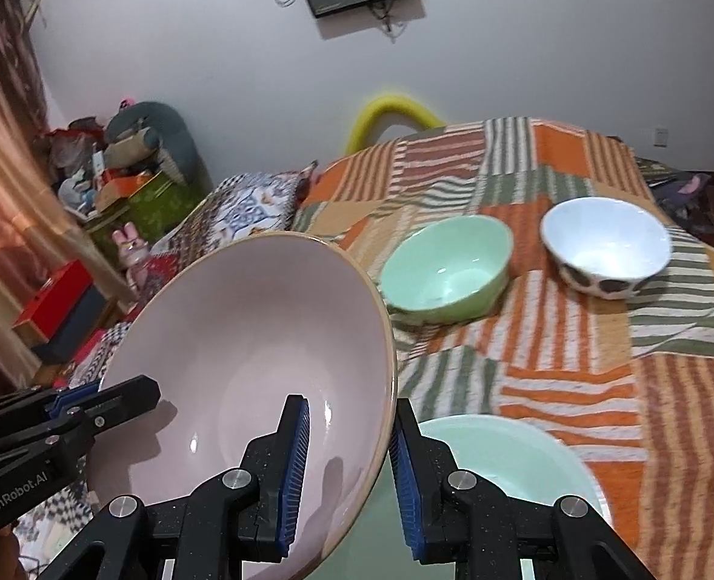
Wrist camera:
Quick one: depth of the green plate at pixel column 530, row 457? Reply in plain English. The green plate at pixel column 530, row 457 appears at a camera distance of 20.7 cm.
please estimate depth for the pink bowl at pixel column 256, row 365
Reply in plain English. Judging by eye, the pink bowl at pixel column 256, row 365 is 17.8 cm from the camera.
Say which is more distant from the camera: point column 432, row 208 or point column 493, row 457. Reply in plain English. In this photo, of point column 432, row 208 and point column 493, row 457, the more distant one is point column 432, row 208.
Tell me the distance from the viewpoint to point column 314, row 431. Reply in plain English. Along the camera's viewing axis, point column 314, row 431 is 14.8 cm out.
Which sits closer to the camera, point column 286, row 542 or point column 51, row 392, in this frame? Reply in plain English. Looking at point column 286, row 542 and point column 51, row 392, the camera sits closer to point column 286, row 542.
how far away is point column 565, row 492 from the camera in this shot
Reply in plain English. The estimated depth of point column 565, row 492 from the camera is 18.0 cm.
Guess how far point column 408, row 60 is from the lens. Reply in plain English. Along the camera's viewing axis, point column 408, row 60 is 128.2 cm out.
